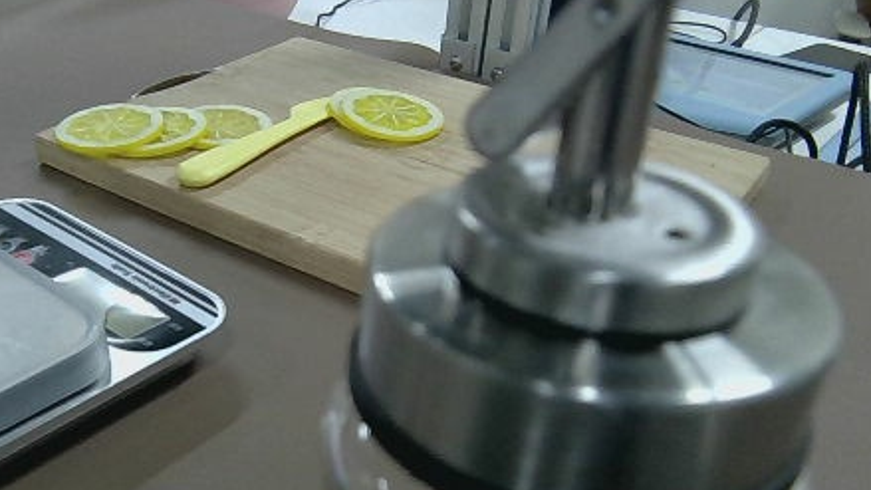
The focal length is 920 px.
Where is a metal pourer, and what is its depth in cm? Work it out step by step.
Pixel: (592, 356)
Endpoints: (471, 111), (838, 333)
Apparent span = √((838 - 471)² + (333 - 111)²) = 429 px
Actual span ≈ 4.6 cm
Distance = focal length × actual span / apparent span = 920 × 4.6 / 429 = 9.9 cm
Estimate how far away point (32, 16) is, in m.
0.74
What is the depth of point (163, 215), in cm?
46.2
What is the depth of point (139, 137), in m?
0.48
